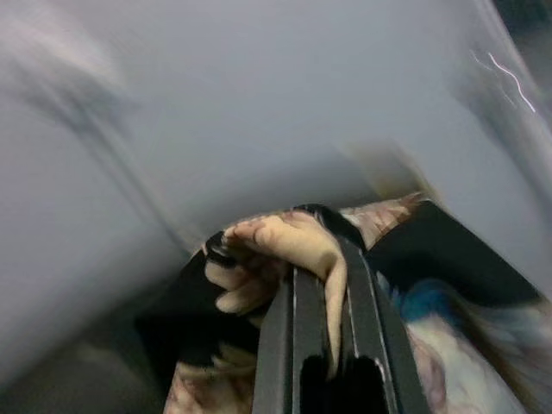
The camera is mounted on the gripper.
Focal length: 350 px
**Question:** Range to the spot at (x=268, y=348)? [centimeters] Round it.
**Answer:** Depth: 7 cm.

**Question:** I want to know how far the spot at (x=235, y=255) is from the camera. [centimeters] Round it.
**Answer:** I'd say 10 cm.

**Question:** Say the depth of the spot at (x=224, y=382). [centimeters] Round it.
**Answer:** That's 11 cm.

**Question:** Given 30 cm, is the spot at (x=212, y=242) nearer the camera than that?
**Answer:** yes

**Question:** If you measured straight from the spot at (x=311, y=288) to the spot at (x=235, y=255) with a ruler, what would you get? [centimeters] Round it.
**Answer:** About 3 cm apart.

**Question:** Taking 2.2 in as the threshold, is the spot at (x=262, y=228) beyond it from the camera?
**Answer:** yes

